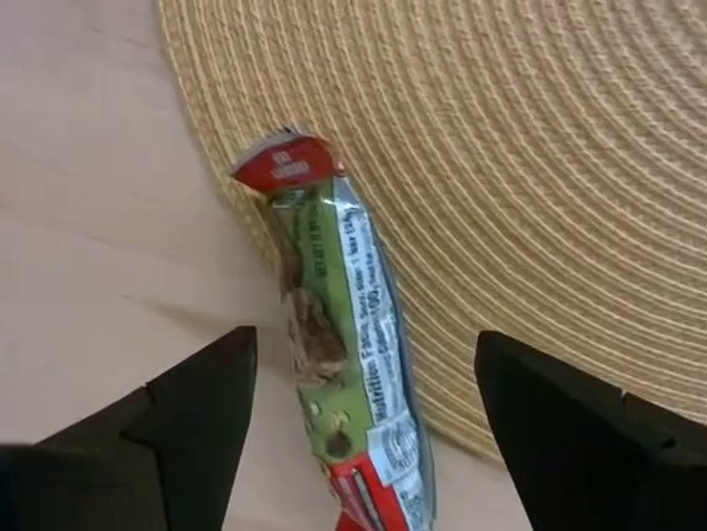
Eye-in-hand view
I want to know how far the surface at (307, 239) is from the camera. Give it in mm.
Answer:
115
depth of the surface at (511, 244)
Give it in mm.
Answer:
147
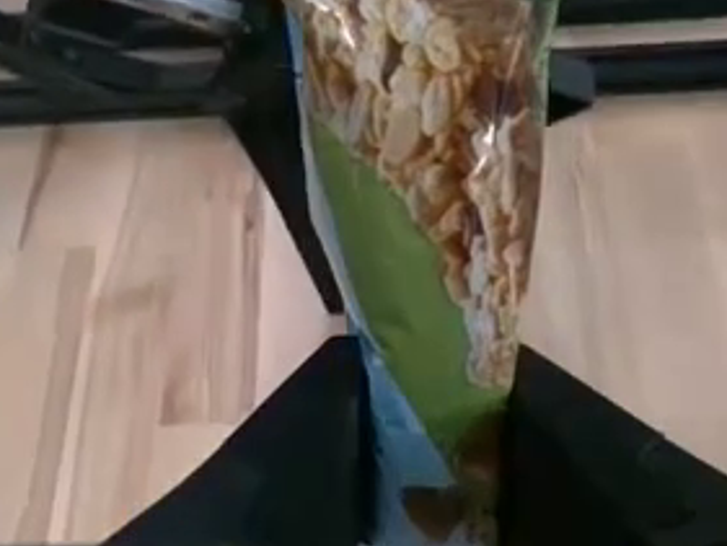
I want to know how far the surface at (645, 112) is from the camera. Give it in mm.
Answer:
463
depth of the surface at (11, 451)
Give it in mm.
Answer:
387
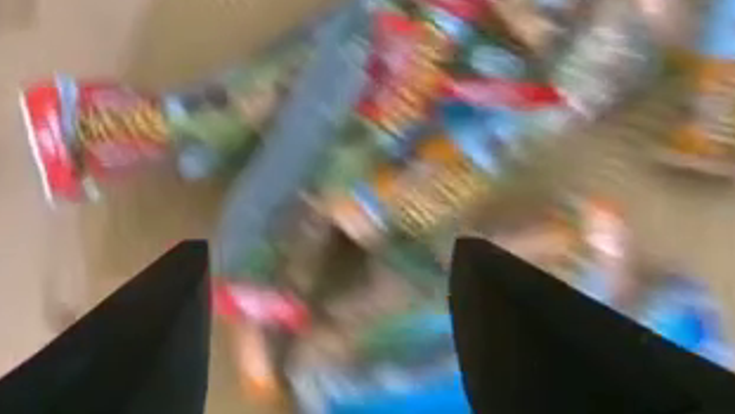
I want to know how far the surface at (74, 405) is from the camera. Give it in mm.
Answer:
61
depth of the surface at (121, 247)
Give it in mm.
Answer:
299
